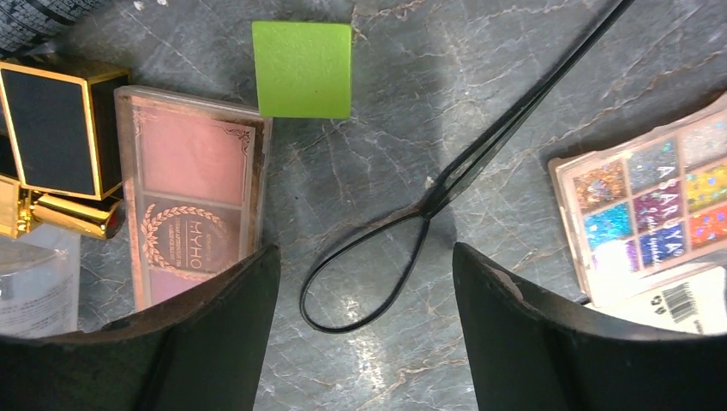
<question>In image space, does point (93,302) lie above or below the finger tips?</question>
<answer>In the image, point (93,302) is below the finger tips.</answer>
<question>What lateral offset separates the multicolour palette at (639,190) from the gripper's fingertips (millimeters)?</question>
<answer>Just about 103 mm right.</answer>
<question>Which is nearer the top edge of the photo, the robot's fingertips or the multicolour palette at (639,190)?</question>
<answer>The multicolour palette at (639,190) is nearer the top of the photo than the robot's fingertips.</answer>
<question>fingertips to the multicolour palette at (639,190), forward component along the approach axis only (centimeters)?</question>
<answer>Looks like 1.0 cm.</answer>
